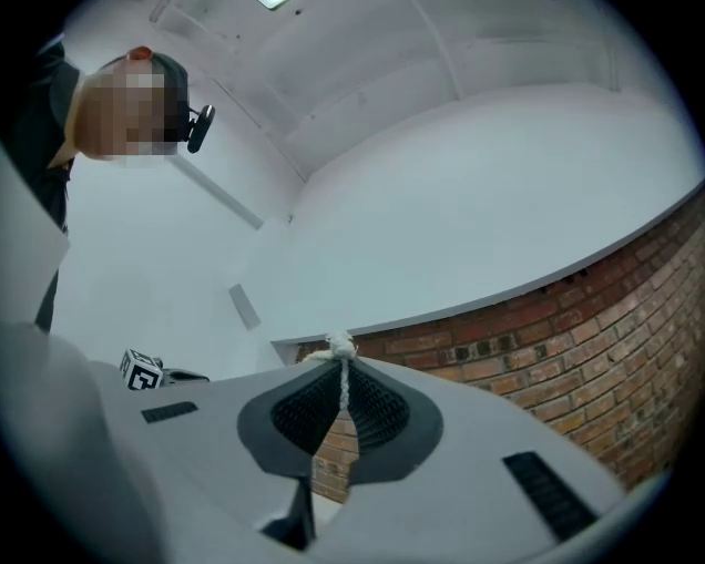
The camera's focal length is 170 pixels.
Question: At what distance from the camera does the spot at [263, 223] appear? Tell me briefly.
Answer: Roughly 99.6 cm.

Question: Determine the distance from the spot at [410, 186] to the spot at [335, 142]. Tell me briefly.
Answer: Around 122.2 cm, point to point.

Question: Hey, which is nearer the camera, the spot at [466, 258] or the spot at [410, 186]? Tell me briefly.
Answer: The spot at [466, 258] is nearer.

Question: what is distance between the spot at [466, 258] and the spot at [329, 127]
Tell me briefly.
Answer: I get 168.2 cm.

Question: Estimate depth: the spot at [329, 127]. Tell me briefly.
Answer: Looks like 123.0 cm.

